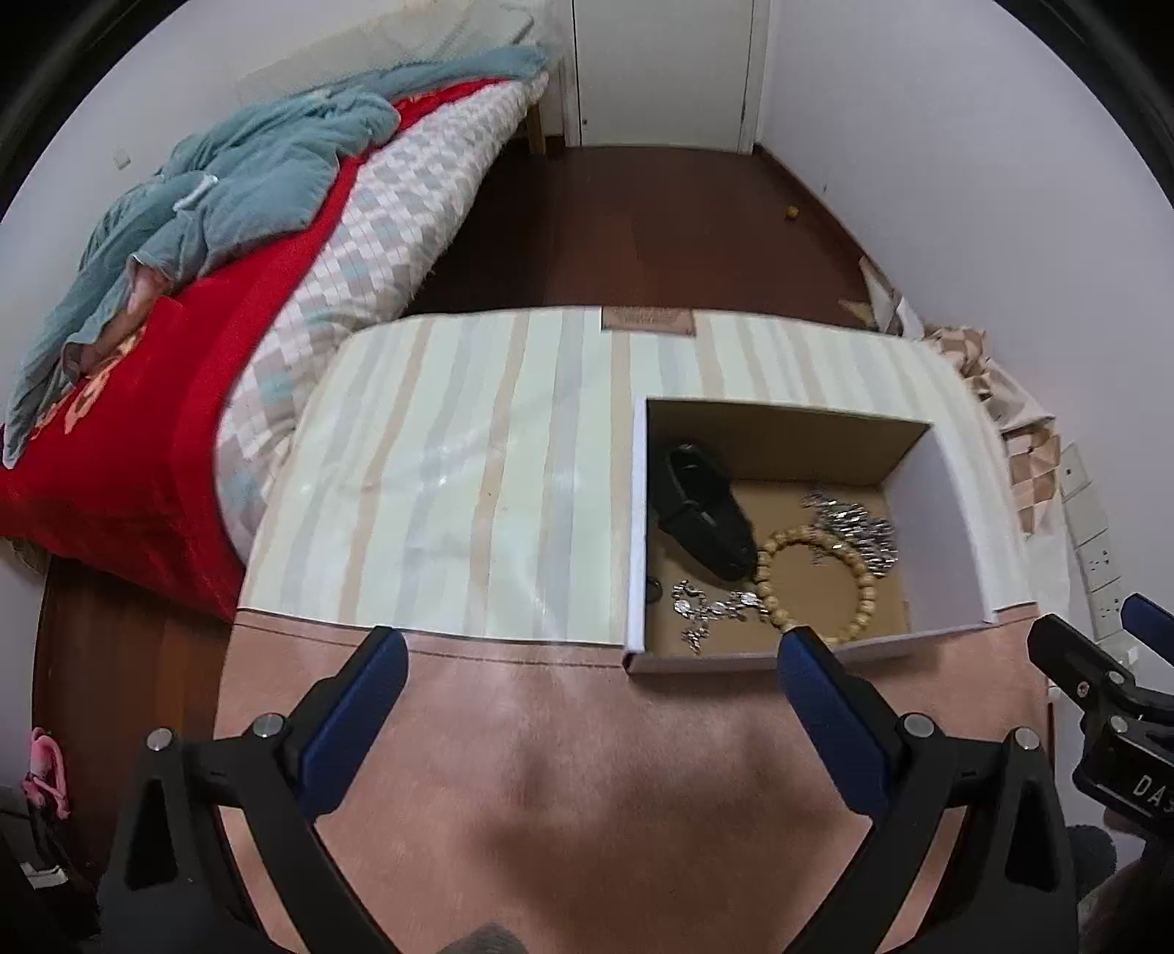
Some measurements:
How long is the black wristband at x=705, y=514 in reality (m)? About 0.078 m, I think.
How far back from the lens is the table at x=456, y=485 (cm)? 26.6 cm, roughly.
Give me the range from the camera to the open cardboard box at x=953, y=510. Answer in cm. That's 18.0 cm.
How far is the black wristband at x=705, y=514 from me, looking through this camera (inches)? It's about 8.2 in away.
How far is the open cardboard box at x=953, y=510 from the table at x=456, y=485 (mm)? Straight line: 286 mm.
